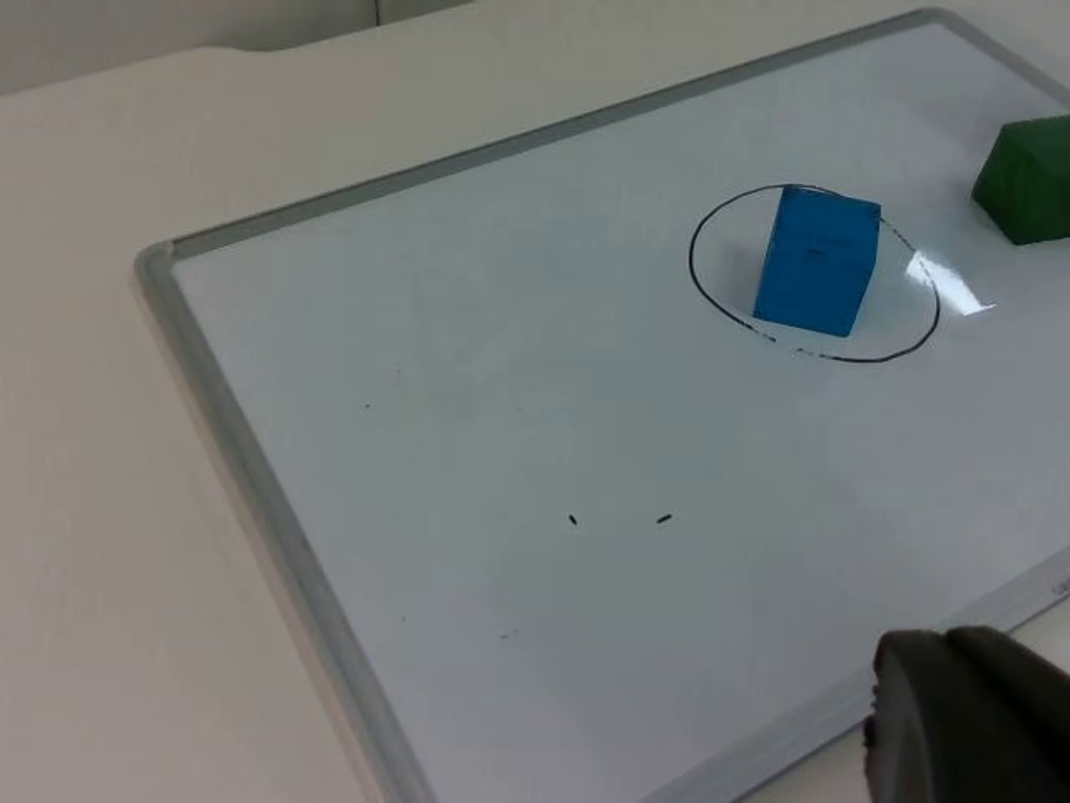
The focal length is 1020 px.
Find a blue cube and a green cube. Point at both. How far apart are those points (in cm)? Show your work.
Blue cube: pixel (823, 243), depth: about 49.8 cm
Green cube: pixel (1024, 183), depth: about 57.1 cm
Offset in the image plane: about 13.8 cm
Depth offset = 57.1 - 49.8 = 7.3 cm
Total distance = sqrt(offset in the image plane^2 + depth offset^2) = sqrt(13.8^2 + 7.3^2) = 15.6 cm
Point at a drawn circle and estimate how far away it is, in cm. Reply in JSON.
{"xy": [896, 322], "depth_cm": 54.1}
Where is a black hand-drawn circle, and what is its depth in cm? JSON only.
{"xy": [741, 322], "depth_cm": 53.7}
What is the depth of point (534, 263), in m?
0.562
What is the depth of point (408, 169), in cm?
61.1
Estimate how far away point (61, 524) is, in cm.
44.4
